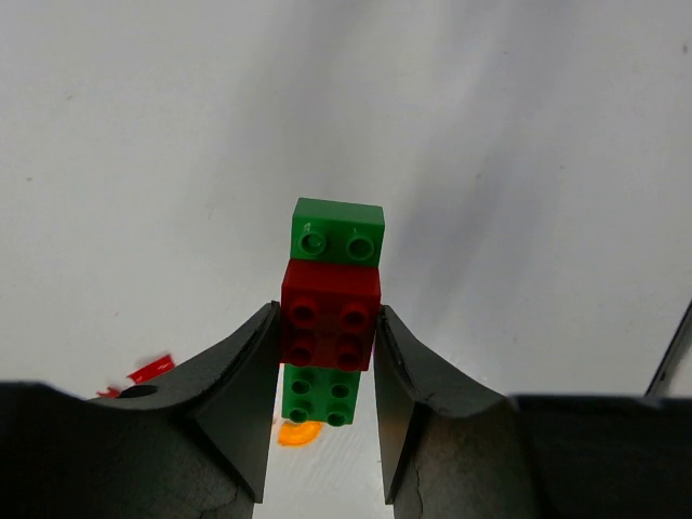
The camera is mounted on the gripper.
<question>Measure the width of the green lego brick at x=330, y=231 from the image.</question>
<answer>0.030 m</answer>
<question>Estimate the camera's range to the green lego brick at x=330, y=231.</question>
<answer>0.143 m</answer>
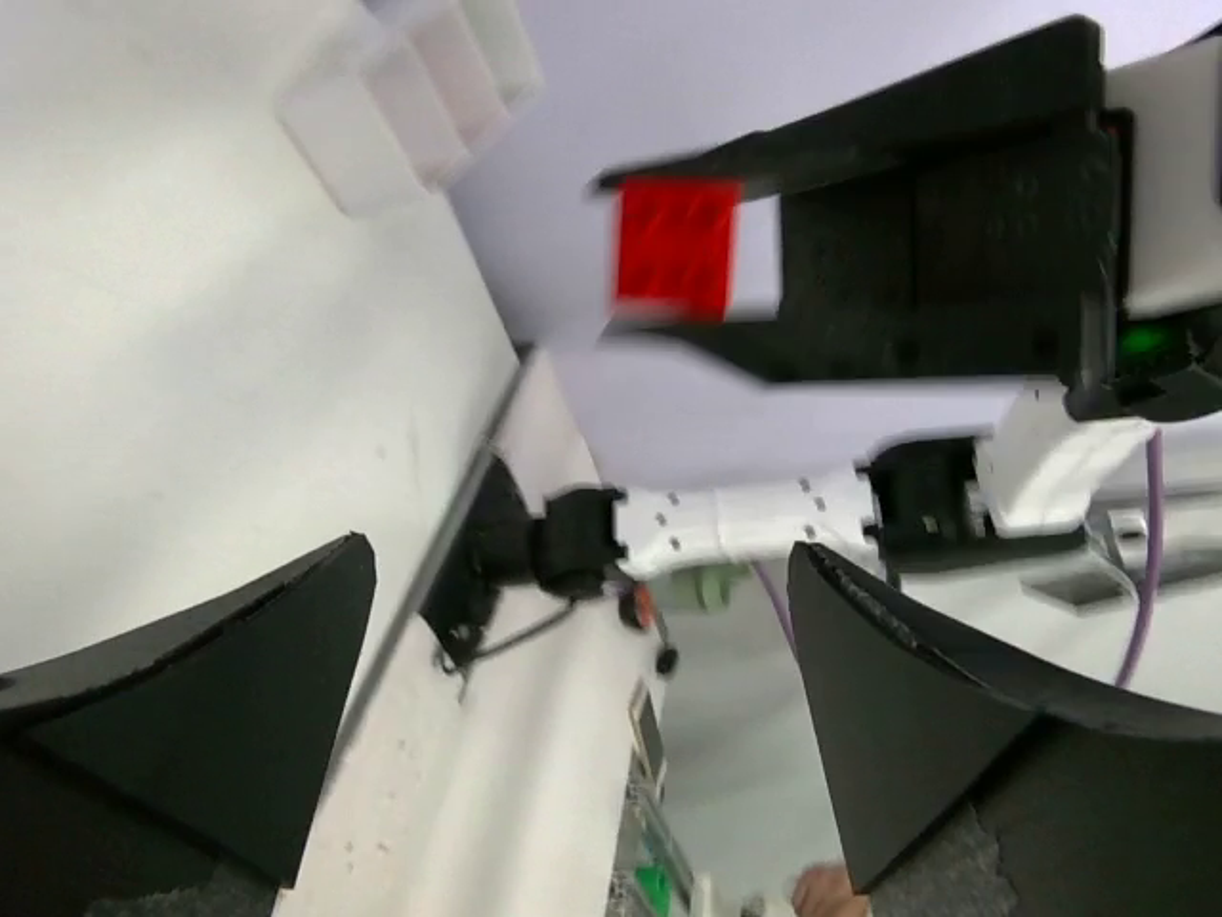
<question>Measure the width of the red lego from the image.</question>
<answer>0.031 m</answer>
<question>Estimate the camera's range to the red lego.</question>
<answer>0.198 m</answer>
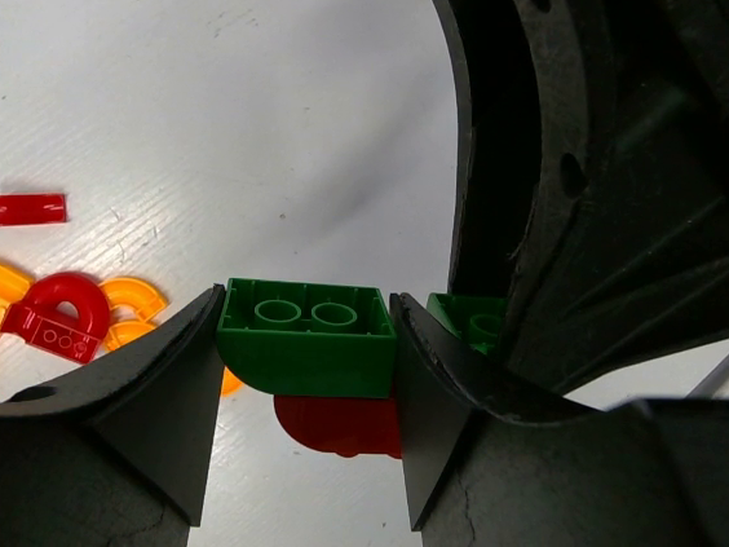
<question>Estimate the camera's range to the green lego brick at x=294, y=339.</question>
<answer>0.128 m</answer>
